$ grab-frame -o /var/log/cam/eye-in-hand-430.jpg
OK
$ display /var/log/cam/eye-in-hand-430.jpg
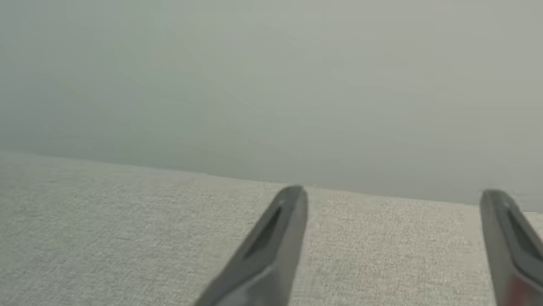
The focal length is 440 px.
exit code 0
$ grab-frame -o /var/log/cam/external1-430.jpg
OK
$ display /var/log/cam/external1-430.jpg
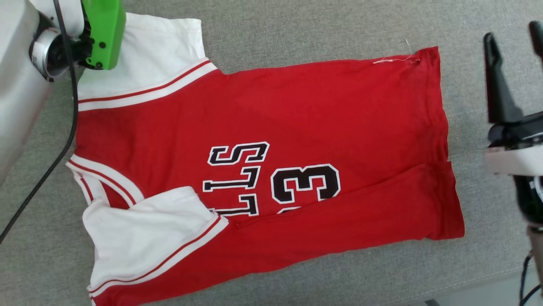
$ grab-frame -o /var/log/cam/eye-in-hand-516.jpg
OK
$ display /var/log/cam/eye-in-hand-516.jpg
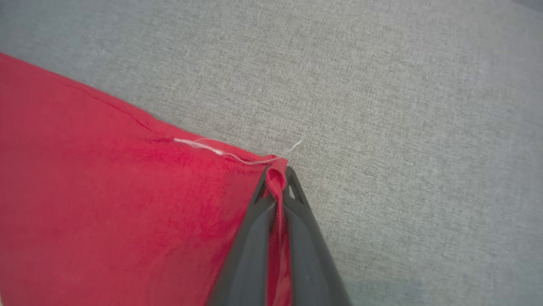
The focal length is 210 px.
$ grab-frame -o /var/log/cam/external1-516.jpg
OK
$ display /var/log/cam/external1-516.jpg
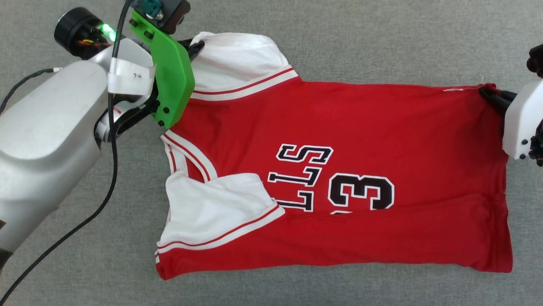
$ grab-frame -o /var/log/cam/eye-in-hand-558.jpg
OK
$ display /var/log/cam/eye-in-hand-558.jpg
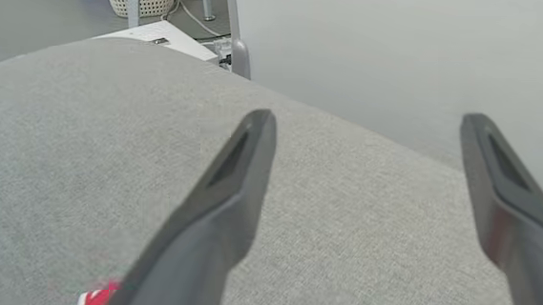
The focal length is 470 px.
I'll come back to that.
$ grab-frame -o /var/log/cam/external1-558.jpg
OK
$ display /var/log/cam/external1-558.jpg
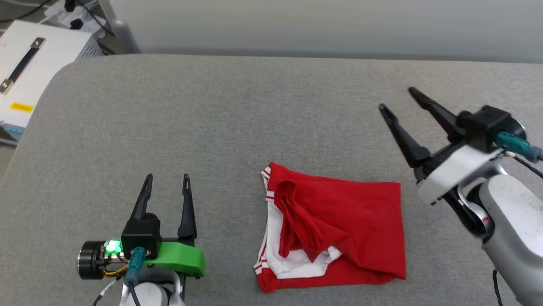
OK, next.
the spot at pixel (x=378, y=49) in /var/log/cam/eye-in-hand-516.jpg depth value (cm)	13.8
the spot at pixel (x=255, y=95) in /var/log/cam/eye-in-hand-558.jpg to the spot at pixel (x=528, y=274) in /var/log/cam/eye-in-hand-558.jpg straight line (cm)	46.5
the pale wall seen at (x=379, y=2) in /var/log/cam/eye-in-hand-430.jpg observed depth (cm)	45.3
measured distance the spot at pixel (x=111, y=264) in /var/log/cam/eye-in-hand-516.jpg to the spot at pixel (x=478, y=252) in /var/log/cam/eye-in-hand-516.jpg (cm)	20.2
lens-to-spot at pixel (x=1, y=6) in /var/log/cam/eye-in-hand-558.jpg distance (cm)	189.9
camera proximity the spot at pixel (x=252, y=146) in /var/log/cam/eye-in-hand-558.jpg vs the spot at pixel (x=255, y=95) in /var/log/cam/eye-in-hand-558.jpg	spot at pixel (x=252, y=146) in /var/log/cam/eye-in-hand-558.jpg
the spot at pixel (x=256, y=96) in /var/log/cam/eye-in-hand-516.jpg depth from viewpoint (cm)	12.7
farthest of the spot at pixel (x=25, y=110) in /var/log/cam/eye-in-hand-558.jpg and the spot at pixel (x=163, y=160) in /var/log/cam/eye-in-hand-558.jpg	spot at pixel (x=25, y=110) in /var/log/cam/eye-in-hand-558.jpg
